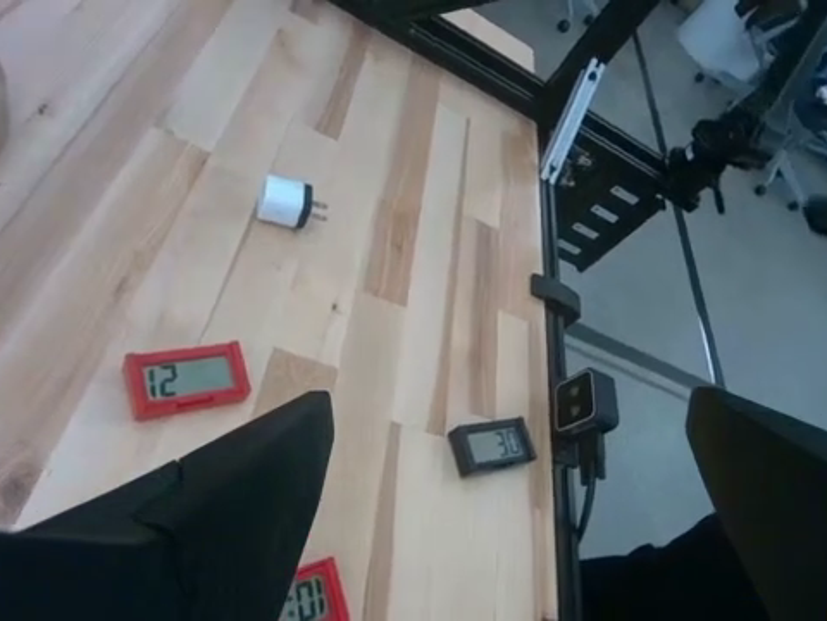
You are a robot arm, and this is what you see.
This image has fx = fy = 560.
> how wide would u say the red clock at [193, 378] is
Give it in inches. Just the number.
1.4
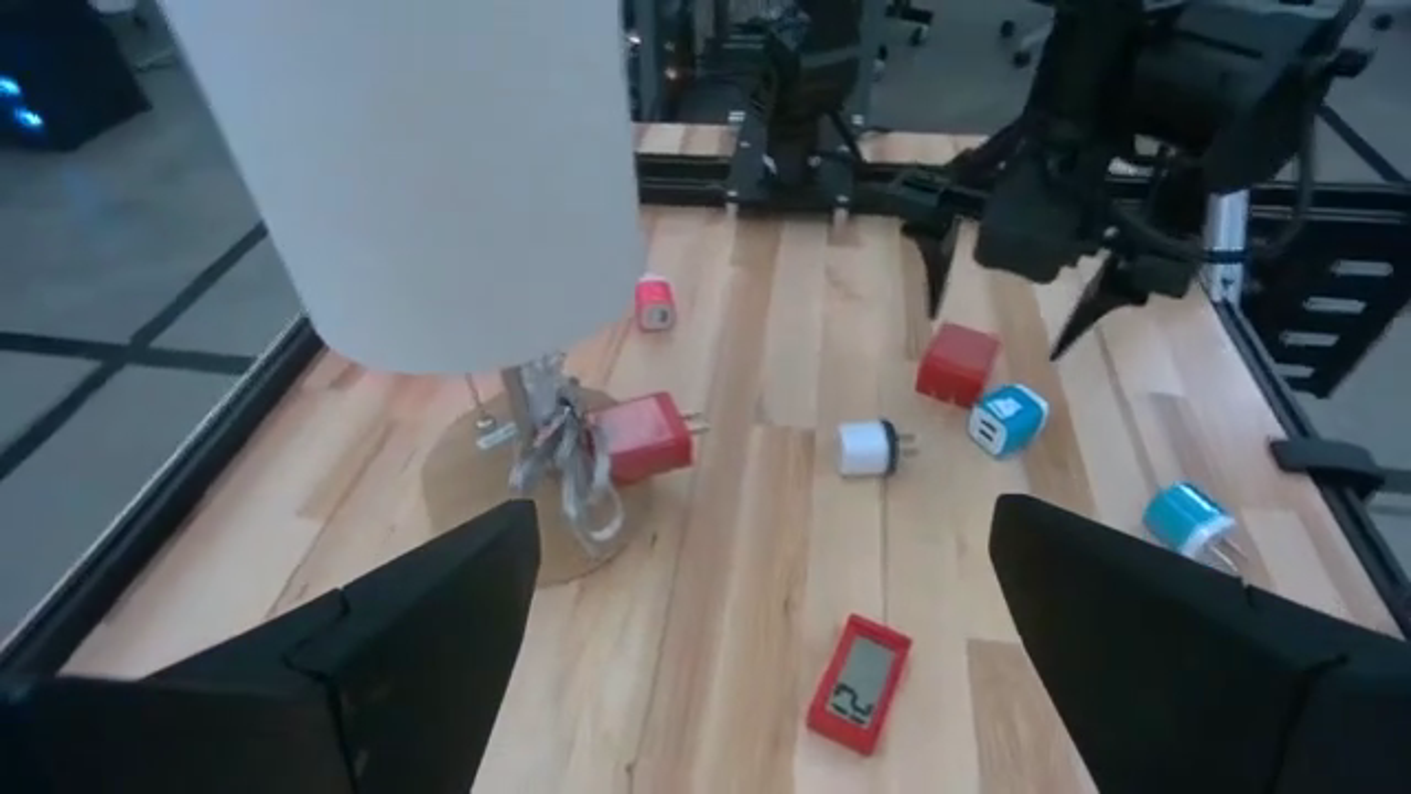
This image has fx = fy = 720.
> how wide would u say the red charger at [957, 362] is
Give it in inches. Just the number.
1.8
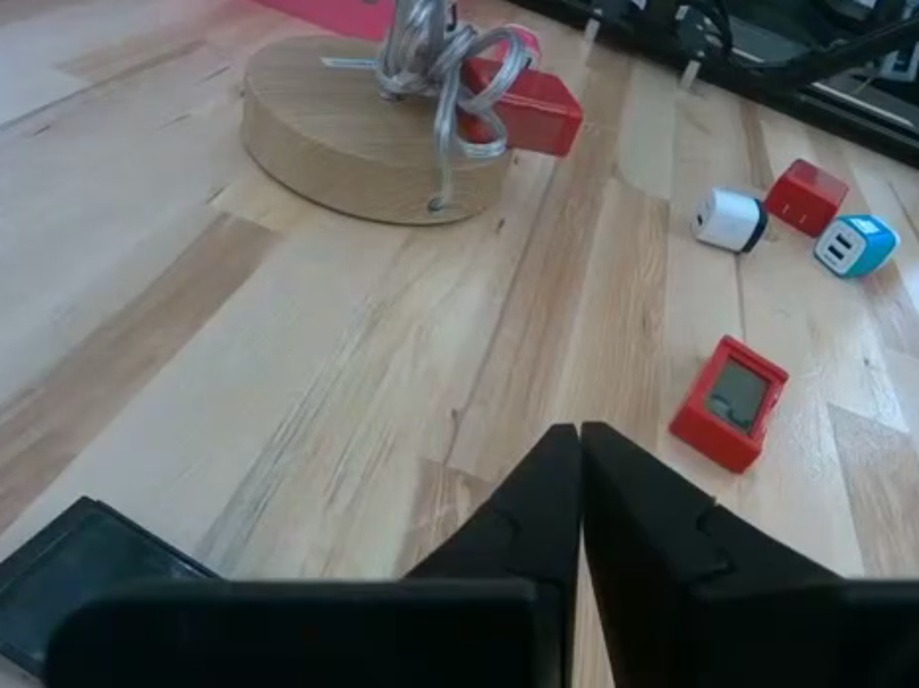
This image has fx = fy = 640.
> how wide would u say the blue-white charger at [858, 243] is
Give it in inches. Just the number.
1.6
